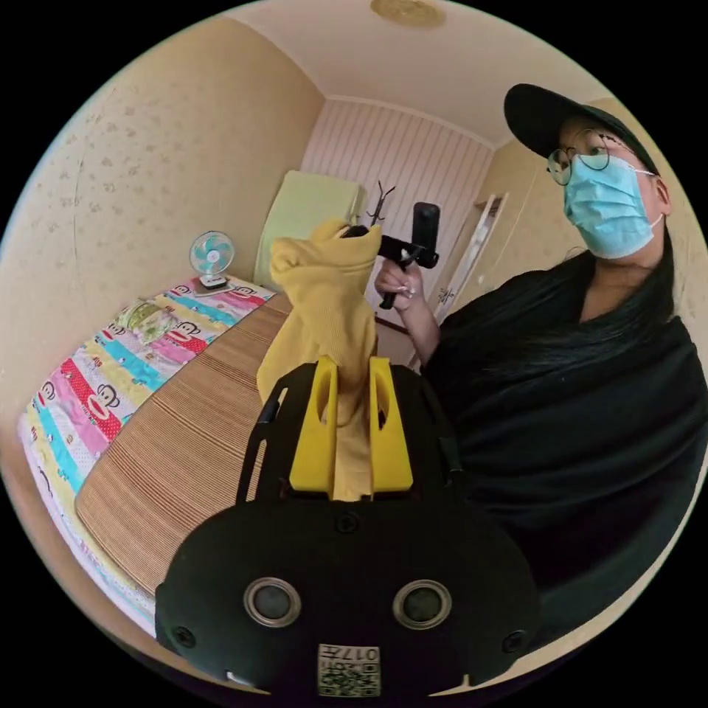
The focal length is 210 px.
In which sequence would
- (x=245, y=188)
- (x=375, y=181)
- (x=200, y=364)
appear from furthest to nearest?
(x=375, y=181), (x=245, y=188), (x=200, y=364)

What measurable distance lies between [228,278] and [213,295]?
40.8 cm

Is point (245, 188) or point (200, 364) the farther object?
point (245, 188)

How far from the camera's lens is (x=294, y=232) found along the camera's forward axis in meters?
2.513

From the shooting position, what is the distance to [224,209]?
1.541 meters

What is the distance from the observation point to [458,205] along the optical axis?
234.1cm

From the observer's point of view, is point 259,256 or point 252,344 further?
point 259,256

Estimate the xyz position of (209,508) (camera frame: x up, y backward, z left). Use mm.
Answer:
(-589, -579, 603)

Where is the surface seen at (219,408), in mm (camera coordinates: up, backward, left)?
(-237, -917, 717)

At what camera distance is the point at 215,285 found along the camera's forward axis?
165.4 centimetres

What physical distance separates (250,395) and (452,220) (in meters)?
3.368

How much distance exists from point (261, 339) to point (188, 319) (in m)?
0.641

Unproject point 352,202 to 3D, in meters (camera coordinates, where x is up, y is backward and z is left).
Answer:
(2.153, -2.328, 0.088)

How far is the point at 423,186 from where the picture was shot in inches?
89.49

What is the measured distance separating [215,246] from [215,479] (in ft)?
6.014

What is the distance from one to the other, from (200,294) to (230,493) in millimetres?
1709

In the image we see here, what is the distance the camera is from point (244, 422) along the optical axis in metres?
0.921

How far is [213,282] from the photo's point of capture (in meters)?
1.662

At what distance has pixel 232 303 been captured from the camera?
160.3cm

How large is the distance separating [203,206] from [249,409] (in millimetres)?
1917

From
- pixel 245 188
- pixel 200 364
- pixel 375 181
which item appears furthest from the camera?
pixel 375 181

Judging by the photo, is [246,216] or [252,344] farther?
[246,216]

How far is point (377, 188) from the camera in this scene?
237.9 centimetres
